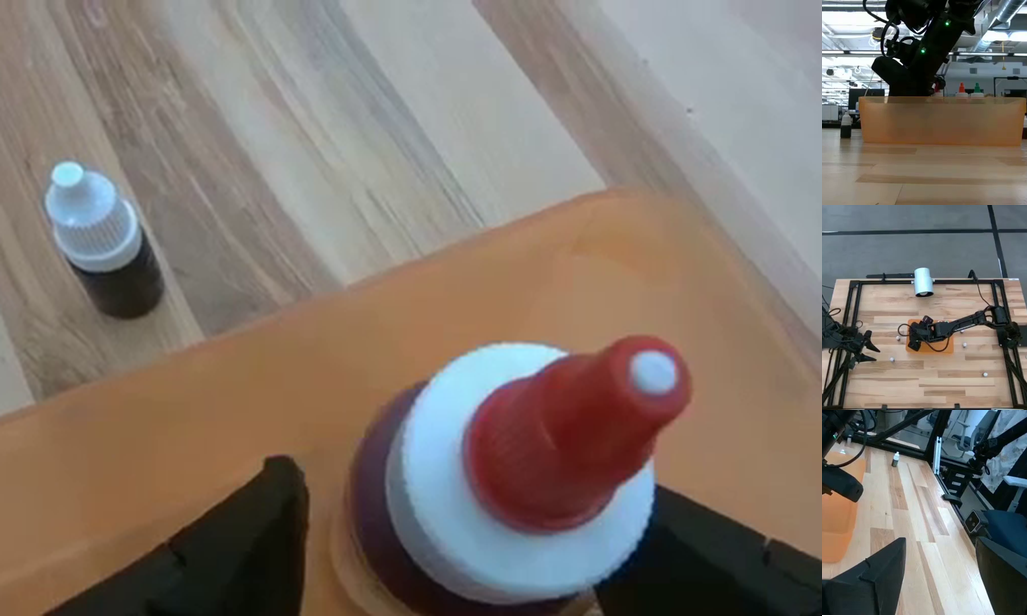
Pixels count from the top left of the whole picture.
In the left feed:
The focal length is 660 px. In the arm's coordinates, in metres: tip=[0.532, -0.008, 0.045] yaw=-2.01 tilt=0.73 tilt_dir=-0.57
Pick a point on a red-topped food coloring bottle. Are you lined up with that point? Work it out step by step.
Red-topped food coloring bottle: at (511, 487)
Spot straight below the gripper: (445, 481)
Gap right in the image ≈ -0.004 m
Gap up in the image ≈ -0.010 m
Image right, in the arm's axes = (cos(yaw), sin(yaw)) = (cos(-2.01), sin(-2.01)) = (-0.425, -0.905)
Image up, in the arm's axes = (-sin(yaw), cos(yaw)) = (0.905, -0.425)
Move = gap right × image right + gap up × image up = -0.004 × (-0.425, -0.905) + (-0.010) × (0.905, -0.425) = (-0.007, 0.008) m
Goal = tip + move = (0.532, -0.008) + (-0.007, 0.008) = (0.525, 0.000) m
Length of the move = √((-0.007)² + 0.008²) = 0.011 m
Lined up (within 0.02 m)? 0.011 < 0.02, so yes
